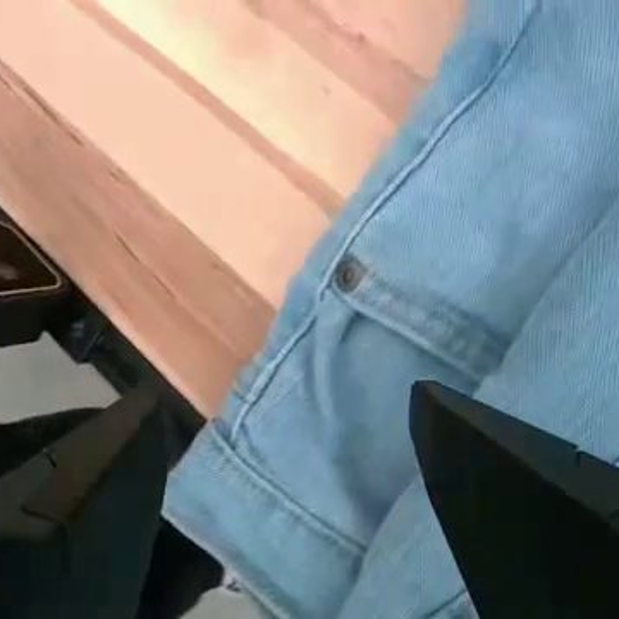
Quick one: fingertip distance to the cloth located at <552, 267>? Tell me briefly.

The distance from the fingertips to the cloth located at <552, 267> is 3.4 inches.

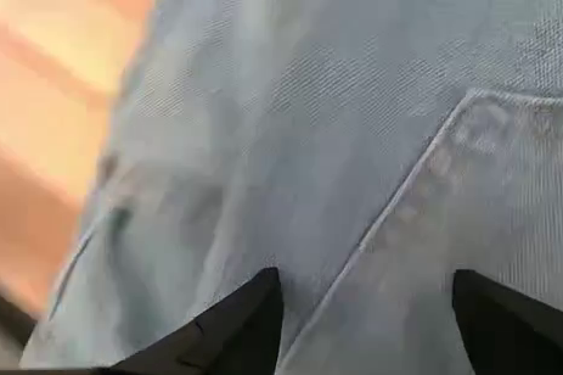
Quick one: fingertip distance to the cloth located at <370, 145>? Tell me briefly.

The distance from the fingertips to the cloth located at <370, 145> is 1.6 inches.

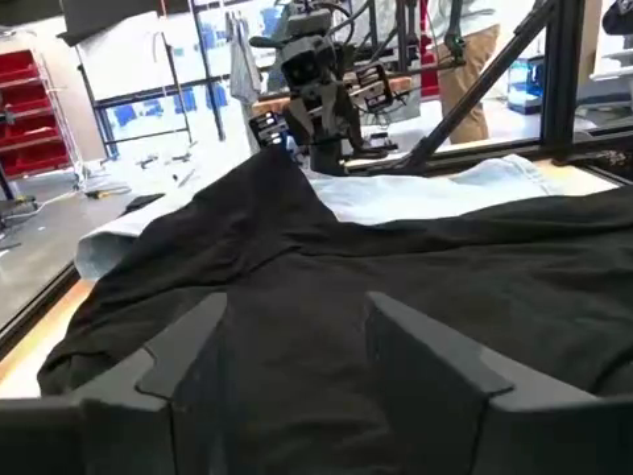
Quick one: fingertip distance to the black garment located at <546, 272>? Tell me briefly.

The distance from the fingertips to the black garment located at <546, 272> is 14.6 inches.

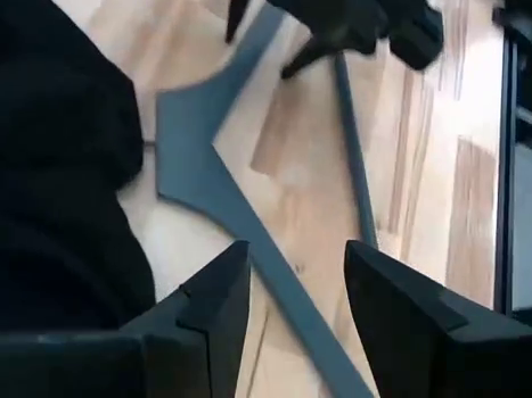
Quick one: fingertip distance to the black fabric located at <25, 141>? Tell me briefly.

The distance from the fingertips to the black fabric located at <25, 141> is 5.9 inches.

